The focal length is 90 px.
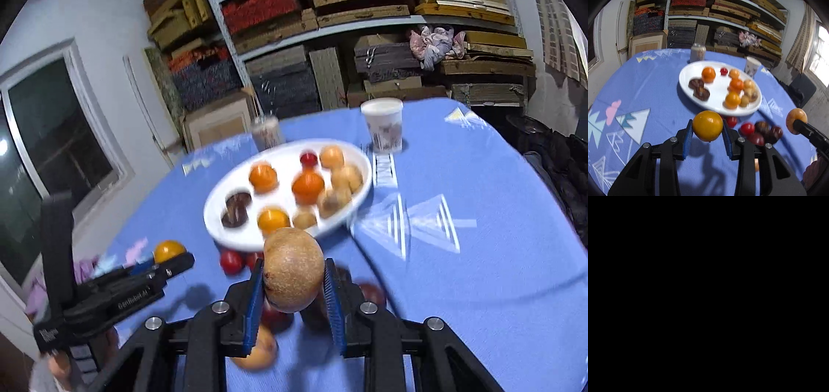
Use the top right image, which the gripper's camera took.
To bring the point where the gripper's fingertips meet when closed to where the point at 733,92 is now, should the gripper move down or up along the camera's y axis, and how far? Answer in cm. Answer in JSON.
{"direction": "up", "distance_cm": 5.1}

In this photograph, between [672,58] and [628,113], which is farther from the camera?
[672,58]

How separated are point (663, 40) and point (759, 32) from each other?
1.359m

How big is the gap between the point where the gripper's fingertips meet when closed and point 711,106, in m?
0.054

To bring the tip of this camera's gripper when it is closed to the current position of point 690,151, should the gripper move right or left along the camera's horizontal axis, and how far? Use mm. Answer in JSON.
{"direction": "left", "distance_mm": 30}

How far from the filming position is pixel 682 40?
3.576 ft

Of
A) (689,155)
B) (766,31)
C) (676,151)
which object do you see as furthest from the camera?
(766,31)

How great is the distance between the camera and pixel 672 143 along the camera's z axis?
0.072m

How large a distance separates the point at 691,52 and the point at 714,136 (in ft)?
1.149

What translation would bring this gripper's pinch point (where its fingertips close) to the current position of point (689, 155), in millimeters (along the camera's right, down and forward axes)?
(-30, 65, 10)

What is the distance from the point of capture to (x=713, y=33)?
1.113 metres

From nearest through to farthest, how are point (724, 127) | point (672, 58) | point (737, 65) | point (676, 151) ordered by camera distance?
1. point (676, 151)
2. point (724, 127)
3. point (672, 58)
4. point (737, 65)

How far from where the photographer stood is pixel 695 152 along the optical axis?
147mm

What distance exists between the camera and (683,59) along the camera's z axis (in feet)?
1.332

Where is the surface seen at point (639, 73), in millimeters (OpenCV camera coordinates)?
(-263, -97, 279)

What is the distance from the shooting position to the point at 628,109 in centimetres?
17.3

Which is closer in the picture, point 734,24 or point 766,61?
point 734,24

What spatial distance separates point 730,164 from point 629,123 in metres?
0.232

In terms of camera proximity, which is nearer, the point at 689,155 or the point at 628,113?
the point at 689,155

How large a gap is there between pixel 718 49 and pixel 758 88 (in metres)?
1.135

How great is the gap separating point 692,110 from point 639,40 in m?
1.409

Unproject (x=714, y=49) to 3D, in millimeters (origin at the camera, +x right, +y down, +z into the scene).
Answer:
(101, -720, 1200)

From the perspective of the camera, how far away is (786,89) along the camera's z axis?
0.851 m

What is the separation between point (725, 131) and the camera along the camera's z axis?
0.094 metres

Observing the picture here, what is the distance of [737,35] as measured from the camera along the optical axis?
105.8cm

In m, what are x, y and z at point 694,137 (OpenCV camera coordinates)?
(-0.025, 0.074, 0.167)

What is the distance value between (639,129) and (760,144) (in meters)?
0.246
